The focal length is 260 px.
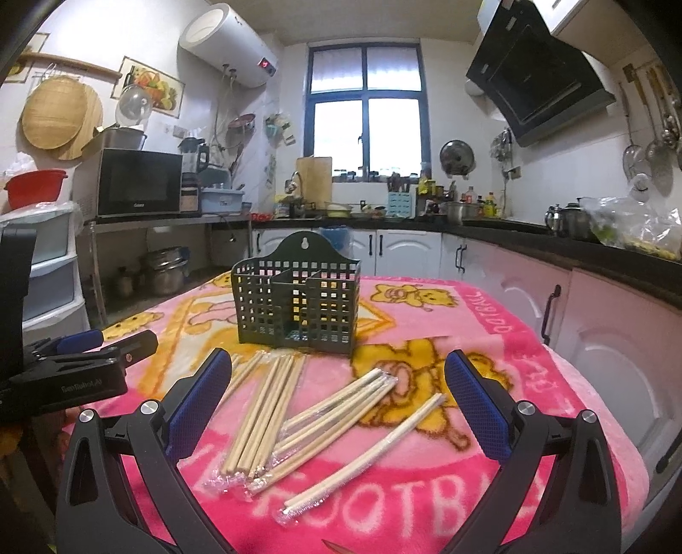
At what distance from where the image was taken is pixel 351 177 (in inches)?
83.77

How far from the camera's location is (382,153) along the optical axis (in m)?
2.085

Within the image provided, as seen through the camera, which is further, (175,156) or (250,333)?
(175,156)

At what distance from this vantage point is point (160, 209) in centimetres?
86.6

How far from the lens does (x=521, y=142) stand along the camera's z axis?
1.150 meters

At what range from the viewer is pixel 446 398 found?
0.787 ft

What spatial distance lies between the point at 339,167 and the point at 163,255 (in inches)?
65.81

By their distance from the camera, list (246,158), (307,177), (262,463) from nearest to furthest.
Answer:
(262,463) < (246,158) < (307,177)

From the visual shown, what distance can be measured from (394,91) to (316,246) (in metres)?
2.364

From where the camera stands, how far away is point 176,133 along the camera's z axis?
1.259 metres

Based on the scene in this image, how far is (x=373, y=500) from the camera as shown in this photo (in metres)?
0.131

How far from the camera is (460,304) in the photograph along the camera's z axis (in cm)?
55.7

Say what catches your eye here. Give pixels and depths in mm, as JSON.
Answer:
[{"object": "microwave", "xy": [137, 183], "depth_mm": 735}, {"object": "blanket", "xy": [469, 324], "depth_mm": 444}]

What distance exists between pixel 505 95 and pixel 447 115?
2.935ft

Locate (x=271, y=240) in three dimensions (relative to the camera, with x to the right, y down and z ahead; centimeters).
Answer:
(-45.3, -26.7, 172.3)

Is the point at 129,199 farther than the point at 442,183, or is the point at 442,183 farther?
the point at 442,183

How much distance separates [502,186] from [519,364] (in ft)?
6.073

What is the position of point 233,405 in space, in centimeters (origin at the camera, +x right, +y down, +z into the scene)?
(-10.7, 13.0, 23.1)
